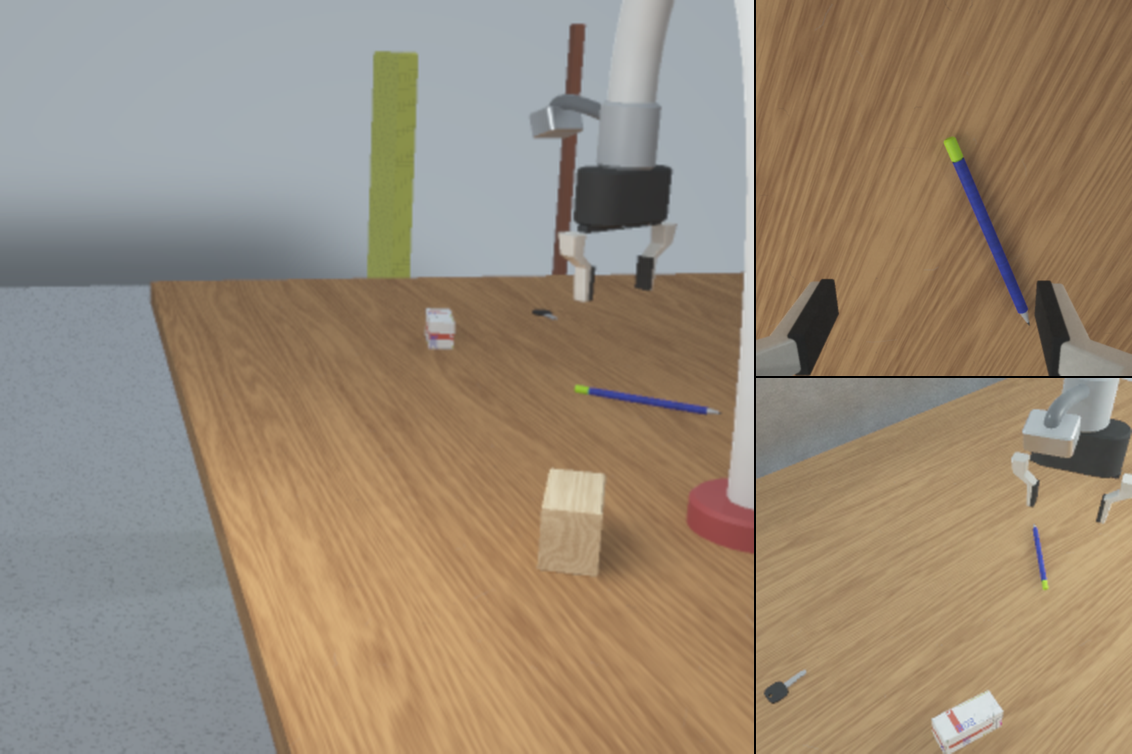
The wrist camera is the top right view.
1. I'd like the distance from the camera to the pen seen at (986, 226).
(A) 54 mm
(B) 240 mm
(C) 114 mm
B
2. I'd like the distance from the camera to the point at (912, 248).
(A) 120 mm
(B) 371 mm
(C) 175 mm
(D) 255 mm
D
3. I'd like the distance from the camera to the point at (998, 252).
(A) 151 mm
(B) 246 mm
B
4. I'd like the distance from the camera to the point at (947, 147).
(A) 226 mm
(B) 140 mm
A
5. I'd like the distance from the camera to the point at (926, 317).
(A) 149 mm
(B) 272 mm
B
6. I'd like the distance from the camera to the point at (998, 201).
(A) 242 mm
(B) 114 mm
A
